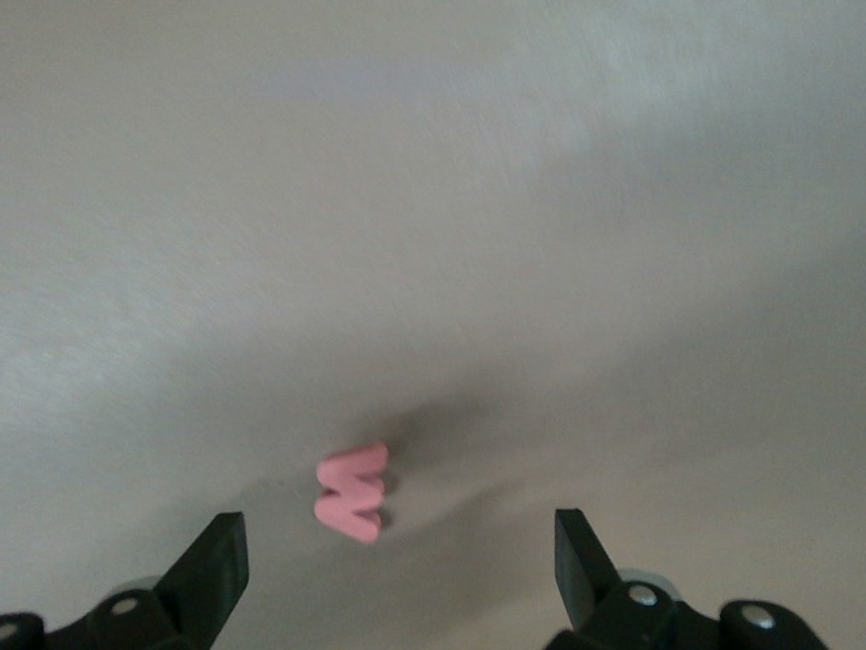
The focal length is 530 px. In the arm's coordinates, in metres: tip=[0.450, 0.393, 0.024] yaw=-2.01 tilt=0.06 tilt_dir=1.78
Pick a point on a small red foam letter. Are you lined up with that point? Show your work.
Small red foam letter: pixel (355, 494)
Going straight down, the gripper lands at: (410, 476)
Error right in the picture: about -0.019 m
Error up in the picture: about -0.004 m
Picture right, in the arm's axes = (cos(yaw), sin(yaw)) = (cos(-2.01), sin(-2.01)) = (-0.425, -0.905)
Picture up, in the arm's axes = (-sin(yaw), cos(yaw)) = (0.905, -0.425)
Move = error right * picture right + error up * picture up = -0.019 * (-0.425, -0.905) + (-0.004) * (0.905, -0.425) = (0.004, 0.019) m
Target = tip + move = (0.450, 0.393) + (0.004, 0.019) = (0.454, 0.412) m
Length of the move = sqrt(0.004^2 + 0.019^2) = 0.019 m
Lined up (within 0.02 m)? 0.019 < 0.02, so yes
